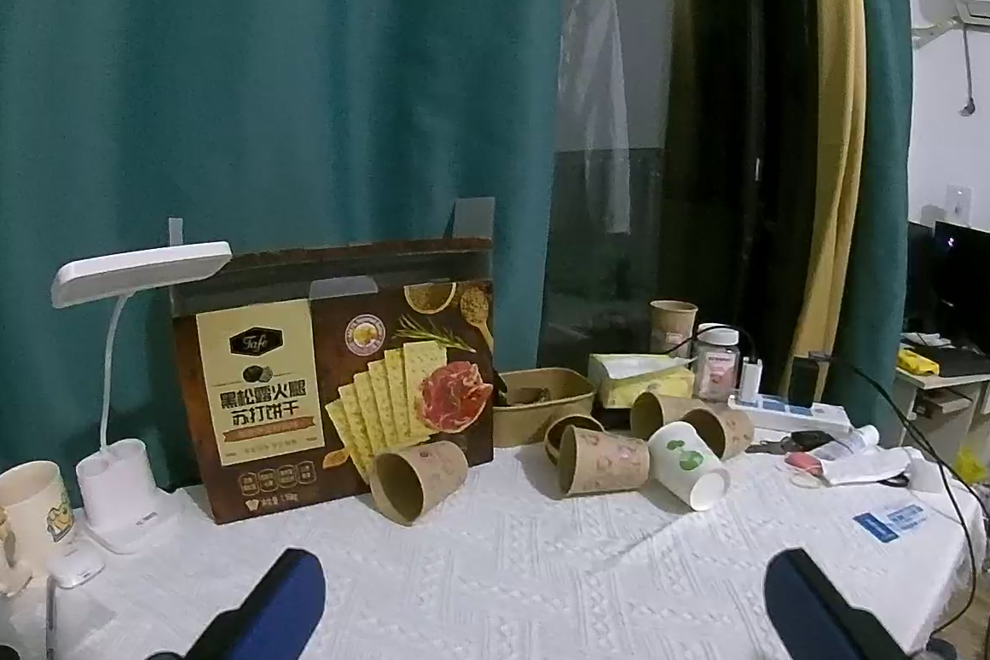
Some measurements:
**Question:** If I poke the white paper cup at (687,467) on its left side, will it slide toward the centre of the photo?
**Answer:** no

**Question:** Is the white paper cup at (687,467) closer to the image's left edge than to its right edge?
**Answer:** no

